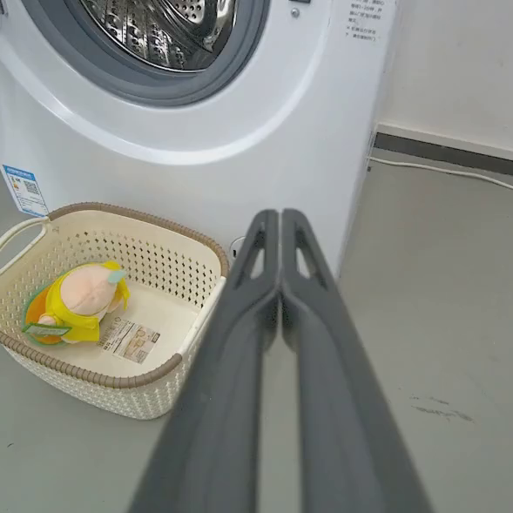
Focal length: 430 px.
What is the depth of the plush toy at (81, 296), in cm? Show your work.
Actual span ≈ 7.7 cm
Opposite edges: (59, 277), (104, 315)
Span in pixels = √((104 - 59)² + (315 - 277)²) = 59 px
Depth = focal length × actual span / span in pixels = 430 × 7.7 / 59 = 56.1 cm
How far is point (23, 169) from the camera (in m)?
0.724
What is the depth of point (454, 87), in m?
0.942
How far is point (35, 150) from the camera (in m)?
0.681
